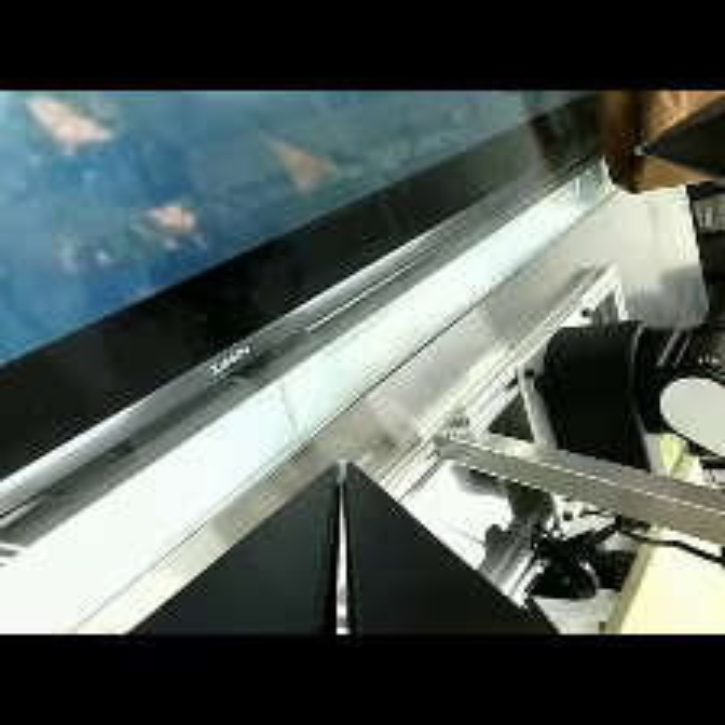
### Depth to the spot at x=289, y=127, please.
I'd estimate 45.3 cm.

### Where along the depth axis is the spot at x=21, y=545, counting from the camera?
Its depth is about 30.8 cm.

### Give an estimate of the distance between the spot at x=289, y=127 and the spot at x=713, y=263.
~146.4 cm

### What's the distance from my viewpoint to the spot at x=493, y=111?
Close to 63.9 cm.

### How far back from the lens is the spot at x=687, y=344?
About 56.8 cm.

### Compute the depth of the spot at x=713, y=263 in camera coordinates.
Maybe 165.6 cm.

